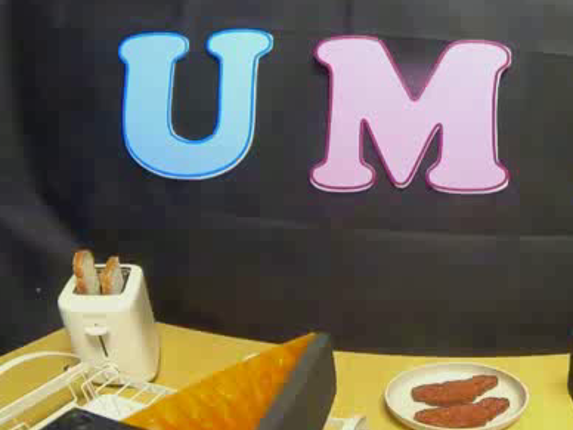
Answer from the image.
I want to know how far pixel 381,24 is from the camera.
About 77.9 cm

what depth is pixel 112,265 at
About 75.2 cm

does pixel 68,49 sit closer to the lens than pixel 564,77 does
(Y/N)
N

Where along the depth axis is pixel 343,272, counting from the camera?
About 85.9 cm

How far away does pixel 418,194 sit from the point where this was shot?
About 80.9 cm

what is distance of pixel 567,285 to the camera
About 78.0 cm

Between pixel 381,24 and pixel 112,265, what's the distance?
About 65.4 cm

